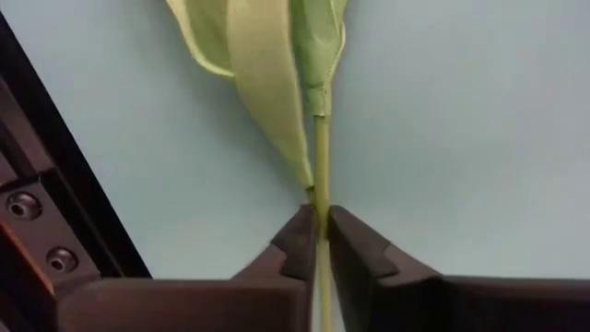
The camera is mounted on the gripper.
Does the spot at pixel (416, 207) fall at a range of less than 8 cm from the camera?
no
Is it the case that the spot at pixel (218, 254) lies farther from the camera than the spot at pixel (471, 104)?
yes
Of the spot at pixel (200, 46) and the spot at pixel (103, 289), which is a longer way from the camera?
the spot at pixel (200, 46)
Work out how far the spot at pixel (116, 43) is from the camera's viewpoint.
9.8 cm
